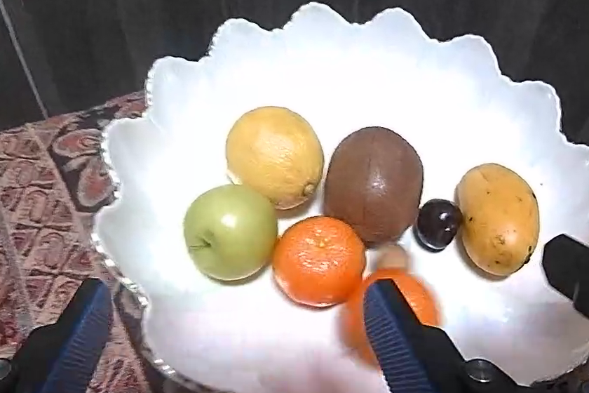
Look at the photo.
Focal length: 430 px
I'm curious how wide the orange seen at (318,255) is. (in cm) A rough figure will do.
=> Maybe 5 cm.
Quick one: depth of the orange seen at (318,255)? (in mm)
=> The camera is 196 mm from the orange seen at (318,255).
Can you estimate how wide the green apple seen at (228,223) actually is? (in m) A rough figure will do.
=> Close to 0.05 m.
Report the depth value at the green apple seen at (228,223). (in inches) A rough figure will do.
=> Its depth is about 8 in.
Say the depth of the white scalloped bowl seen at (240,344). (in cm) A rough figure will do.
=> The white scalloped bowl seen at (240,344) sits about 19 cm away.
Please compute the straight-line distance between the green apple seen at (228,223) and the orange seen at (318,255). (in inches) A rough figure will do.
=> I get 2 in.
